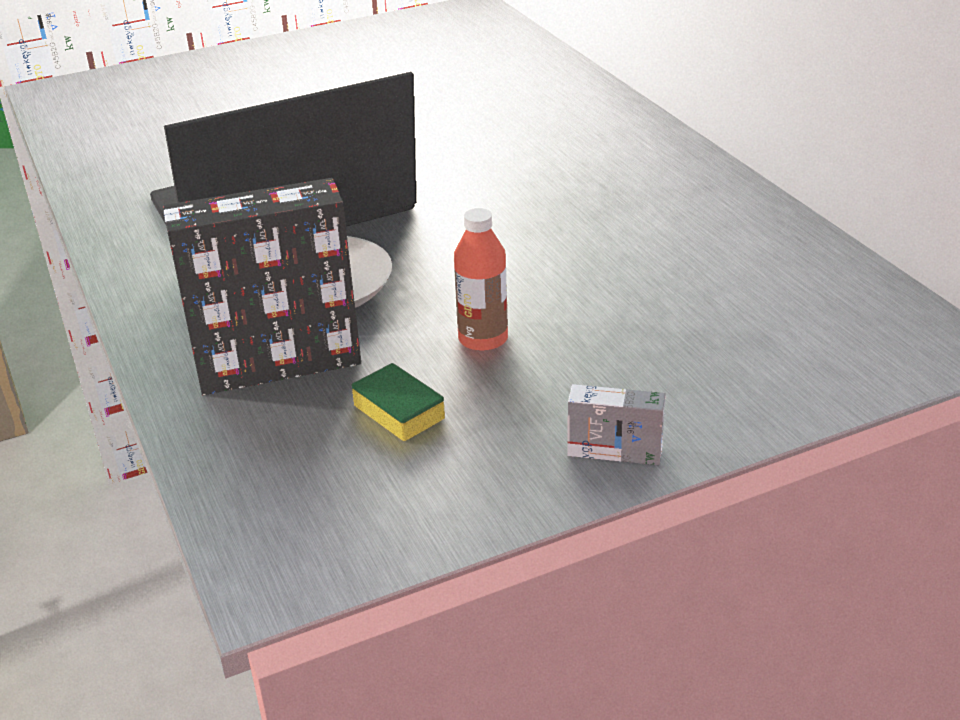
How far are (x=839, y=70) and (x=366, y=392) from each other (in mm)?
700

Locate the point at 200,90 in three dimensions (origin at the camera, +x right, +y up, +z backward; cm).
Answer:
(-45.3, 43.7, -199.6)

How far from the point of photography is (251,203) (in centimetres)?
124.2

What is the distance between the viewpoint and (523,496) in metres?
1.168

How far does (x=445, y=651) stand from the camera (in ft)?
2.294

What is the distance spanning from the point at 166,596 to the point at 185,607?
0.050m

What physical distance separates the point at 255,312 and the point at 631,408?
0.405m

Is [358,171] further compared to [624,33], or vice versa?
[624,33]

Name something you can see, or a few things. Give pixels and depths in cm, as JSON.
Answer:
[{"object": "sponge", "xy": [398, 401], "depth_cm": 124.8}, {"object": "box", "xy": [615, 424], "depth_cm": 117.8}]

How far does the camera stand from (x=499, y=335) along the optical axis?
4.475ft

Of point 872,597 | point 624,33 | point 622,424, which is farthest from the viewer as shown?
point 624,33

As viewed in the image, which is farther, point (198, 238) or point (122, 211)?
point (122, 211)

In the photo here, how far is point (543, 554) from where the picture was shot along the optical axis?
0.714 m

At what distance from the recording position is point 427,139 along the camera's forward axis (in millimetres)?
1814

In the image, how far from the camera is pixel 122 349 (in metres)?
1.395

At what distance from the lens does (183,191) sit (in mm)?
1466

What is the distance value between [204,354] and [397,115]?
1.410ft

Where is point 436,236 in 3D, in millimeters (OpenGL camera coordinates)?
(-56, 158, -1579)
